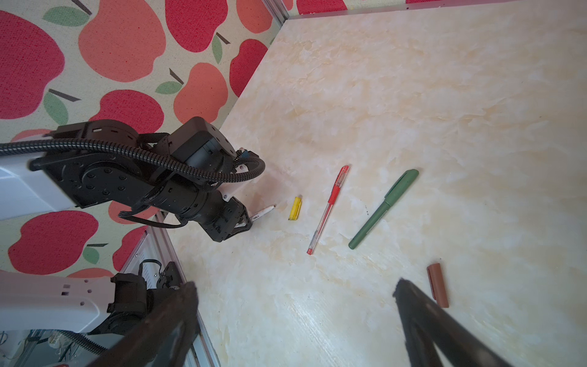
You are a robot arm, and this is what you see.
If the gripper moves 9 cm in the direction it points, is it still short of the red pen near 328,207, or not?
Yep.
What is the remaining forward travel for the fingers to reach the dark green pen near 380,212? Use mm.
Approx. 179 mm.
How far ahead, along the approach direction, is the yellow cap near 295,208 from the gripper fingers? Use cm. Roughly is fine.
Approx. 25 cm.
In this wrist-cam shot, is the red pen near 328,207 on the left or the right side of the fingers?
Right.
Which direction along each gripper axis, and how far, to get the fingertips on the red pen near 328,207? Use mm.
54 mm right; 108 mm down; 225 mm forward.
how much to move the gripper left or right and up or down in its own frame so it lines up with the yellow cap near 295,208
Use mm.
2 mm left; 127 mm down.
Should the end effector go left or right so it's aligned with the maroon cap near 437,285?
Right.
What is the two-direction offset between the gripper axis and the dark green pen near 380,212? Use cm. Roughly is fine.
12 cm right; 8 cm down.
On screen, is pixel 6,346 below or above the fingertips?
Below.
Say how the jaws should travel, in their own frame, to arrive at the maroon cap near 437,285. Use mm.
161 mm right; 119 mm down; 96 mm forward.
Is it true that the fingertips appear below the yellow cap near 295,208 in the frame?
Yep.
